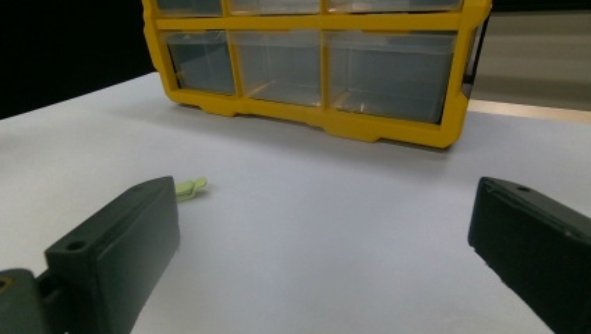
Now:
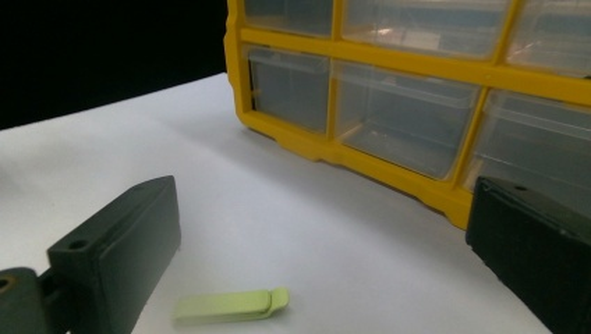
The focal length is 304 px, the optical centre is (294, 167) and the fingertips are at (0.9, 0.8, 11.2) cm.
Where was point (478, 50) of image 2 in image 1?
[311, 7]
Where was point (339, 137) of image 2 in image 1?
[248, 93]
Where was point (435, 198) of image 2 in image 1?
[315, 118]
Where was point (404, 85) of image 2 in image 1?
[275, 39]
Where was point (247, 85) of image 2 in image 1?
[170, 67]
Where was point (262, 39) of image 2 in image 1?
[174, 25]
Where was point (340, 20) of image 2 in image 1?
[227, 0]
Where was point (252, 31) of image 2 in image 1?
[166, 20]
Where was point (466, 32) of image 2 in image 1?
out of view
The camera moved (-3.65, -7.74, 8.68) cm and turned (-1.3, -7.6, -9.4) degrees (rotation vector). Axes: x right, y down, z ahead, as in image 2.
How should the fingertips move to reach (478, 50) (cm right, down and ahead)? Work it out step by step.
Same point in image 1: (311, 7)
Lens distortion: small
With the camera's turn undone = (311, 7) rotated by (1.3, 7.6, 9.4) degrees = (380, 3)
Disparity in x = 380 - 478 = -98 px
Pixels from centre = 380 - 294 = 86 px
Depth = (focal length * move right - pixels from centre * move ahead) / disparity = (304 * (-3.65) - 86 * 8.68) / (-98) = (-1109.6 - 746.48) / (-98) = -1856.08 / (-98) = 18.9 cm
Right of the camera: about 11.6 cm
Down from the camera: about -7.4 cm
From the fingertips = (right, down, depth) - fingertips = (11.6, -7.4, 18.9) - (0.9, 0.8, 11.2) = (10.7, -8.2, 7.7) cm
Between the fingers? no
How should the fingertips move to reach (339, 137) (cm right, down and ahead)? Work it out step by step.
Same point in image 1: (248, 93)
Lens distortion: small
With the camera's turn undone = (248, 93) rotated by (1.3, 7.6, 9.4) degrees = (302, 83)
Disparity in y = 83 - 137 = -54 px
Pixels from centre = 83 - 167 = -84 px
Depth = (focal length * move down - pixels from centre * move ahead) / disparity = (304 * (-7.74) - (-84) * 8.68) / (-54) = (-2352.96 - (-729.12)) / (-54) = -1623.84 / (-54) = 30.1 cm
Right of the camera = (x - centre x) * depth / focal length = (339 - 294) * 30.1 / 304 = 4.5 cm
Down from the camera = (y - centre y) * depth / focal length = (137 - 167) * 30.1 / 304 = -3.0 cm
From the fingertips = (right, down, depth) - fingertips = (4.5, -3.0, 30.1) - (0.9, 0.8, 11.2) = (3.6, -3.8, 18.9) cm
Between the fingers? no
